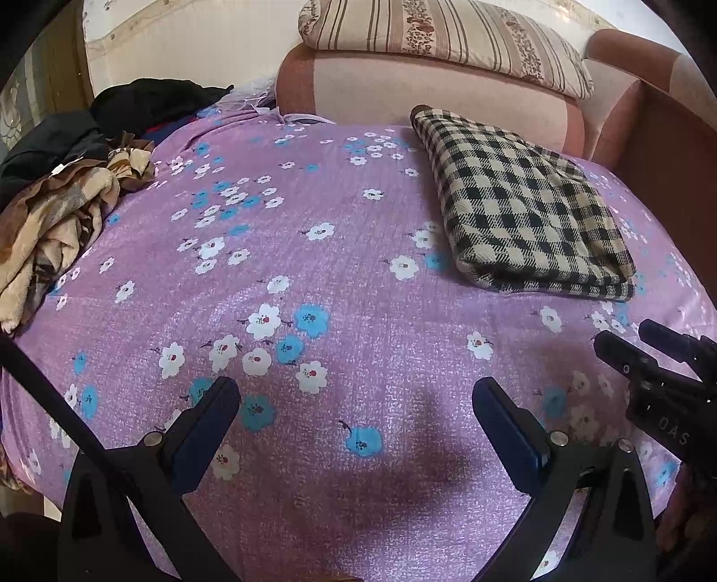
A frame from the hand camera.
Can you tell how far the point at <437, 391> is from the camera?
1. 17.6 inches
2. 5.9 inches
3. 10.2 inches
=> 2.
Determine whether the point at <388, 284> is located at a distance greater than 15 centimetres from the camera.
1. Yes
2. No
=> 1.
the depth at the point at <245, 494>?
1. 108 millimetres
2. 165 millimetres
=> 1.
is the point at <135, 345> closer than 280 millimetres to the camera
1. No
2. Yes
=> 2.
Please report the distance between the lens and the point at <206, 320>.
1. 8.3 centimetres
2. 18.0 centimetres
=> 2.
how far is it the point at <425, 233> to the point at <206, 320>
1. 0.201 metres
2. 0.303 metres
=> 1.
